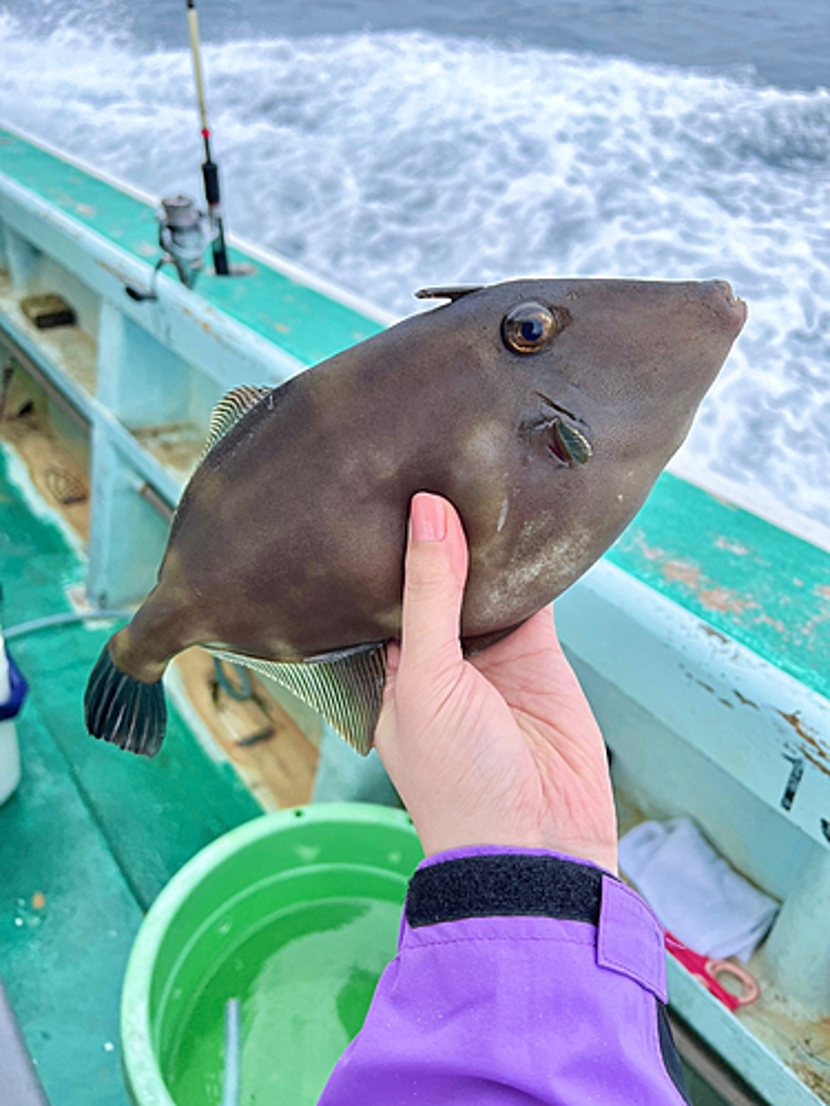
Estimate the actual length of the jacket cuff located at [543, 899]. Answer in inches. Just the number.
4.4
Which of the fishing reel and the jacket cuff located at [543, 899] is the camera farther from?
fishing reel
